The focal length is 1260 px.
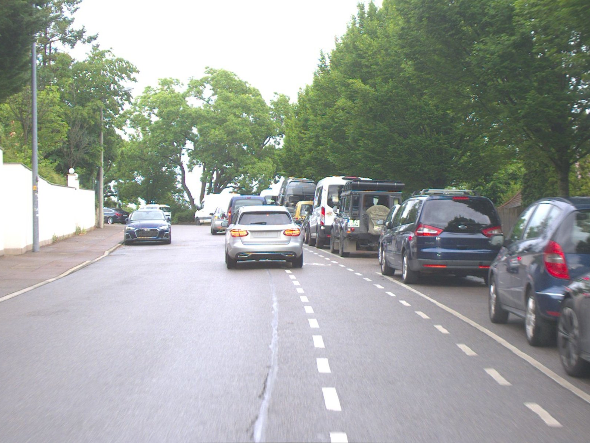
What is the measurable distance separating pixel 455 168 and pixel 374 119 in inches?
112

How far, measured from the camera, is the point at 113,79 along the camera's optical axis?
75.7 m

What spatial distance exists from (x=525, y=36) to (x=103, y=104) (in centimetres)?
5467

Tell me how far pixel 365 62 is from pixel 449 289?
56.0 ft

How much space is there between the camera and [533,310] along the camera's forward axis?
13999 millimetres

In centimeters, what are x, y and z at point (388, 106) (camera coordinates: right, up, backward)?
(276, 336, -3728)

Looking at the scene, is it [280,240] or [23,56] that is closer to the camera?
[280,240]

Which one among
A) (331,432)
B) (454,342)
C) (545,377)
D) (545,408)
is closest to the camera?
(331,432)

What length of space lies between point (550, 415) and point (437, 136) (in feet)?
106

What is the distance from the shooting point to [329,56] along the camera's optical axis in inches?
1835

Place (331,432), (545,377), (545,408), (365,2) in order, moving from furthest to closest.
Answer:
(365,2) → (545,377) → (545,408) → (331,432)

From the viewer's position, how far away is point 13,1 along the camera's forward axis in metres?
35.7

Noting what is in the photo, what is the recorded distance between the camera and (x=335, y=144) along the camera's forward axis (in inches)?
1848

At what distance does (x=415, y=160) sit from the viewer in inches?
1466

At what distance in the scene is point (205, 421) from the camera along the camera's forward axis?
29.5 ft

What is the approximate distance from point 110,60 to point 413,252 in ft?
186

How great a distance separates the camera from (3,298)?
70.8 ft

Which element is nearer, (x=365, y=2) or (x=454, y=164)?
(x=454, y=164)

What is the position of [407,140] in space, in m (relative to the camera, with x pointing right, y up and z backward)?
(3.28, 2.36, -37.01)

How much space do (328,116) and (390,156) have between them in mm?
10487

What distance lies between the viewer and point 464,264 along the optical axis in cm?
2303

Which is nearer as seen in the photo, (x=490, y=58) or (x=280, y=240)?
(x=490, y=58)

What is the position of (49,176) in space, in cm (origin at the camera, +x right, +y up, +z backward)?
(-800, 145, -4116)
